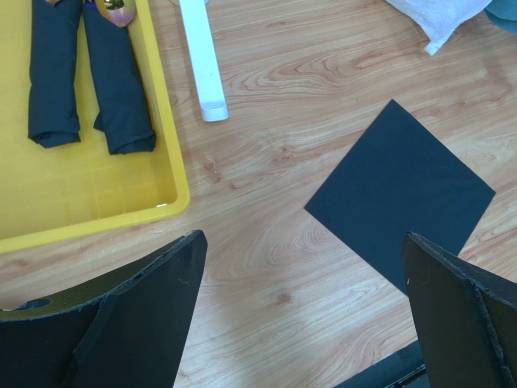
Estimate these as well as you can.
[request] how far forward along the approach axis is the yellow bin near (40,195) relative to the finger tips
[centimeters] A rough figure will do.
[reply] roughly 15 centimeters
[request] Do you need to move left to be aligned with the dark cloth near (52,120)?
[reply] yes
[request] Need to know: does aligning with the yellow bin require a leftward move of the jaws?
[reply] yes
